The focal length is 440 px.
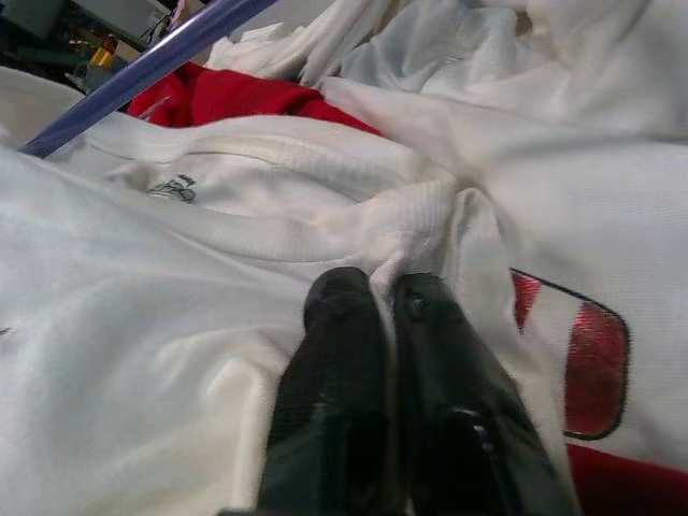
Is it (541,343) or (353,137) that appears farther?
(353,137)

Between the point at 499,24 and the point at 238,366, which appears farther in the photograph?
the point at 499,24

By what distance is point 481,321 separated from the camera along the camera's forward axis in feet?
0.318

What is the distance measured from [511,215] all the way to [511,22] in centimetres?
7.0

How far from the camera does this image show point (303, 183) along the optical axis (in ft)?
0.418

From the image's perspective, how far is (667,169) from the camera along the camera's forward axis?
87 millimetres

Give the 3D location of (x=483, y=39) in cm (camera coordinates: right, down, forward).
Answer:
(4.3, -6.7, 13.1)

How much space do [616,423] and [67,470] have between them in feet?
0.318

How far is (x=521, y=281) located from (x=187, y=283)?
79 millimetres

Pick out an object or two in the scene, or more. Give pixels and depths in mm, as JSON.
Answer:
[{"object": "white shirt", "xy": [410, 231], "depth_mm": 103}]

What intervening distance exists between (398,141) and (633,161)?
63 mm

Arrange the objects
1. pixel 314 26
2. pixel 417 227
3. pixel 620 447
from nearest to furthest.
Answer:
pixel 620 447
pixel 417 227
pixel 314 26

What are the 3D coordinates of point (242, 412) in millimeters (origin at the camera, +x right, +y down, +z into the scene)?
(-18, 28, 79)

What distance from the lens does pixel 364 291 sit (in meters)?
0.088

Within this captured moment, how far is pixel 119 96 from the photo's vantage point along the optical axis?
11.0cm

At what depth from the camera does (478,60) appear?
0.128 metres

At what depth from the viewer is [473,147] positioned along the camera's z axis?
4.36 inches

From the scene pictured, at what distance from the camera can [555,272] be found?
0.090 metres
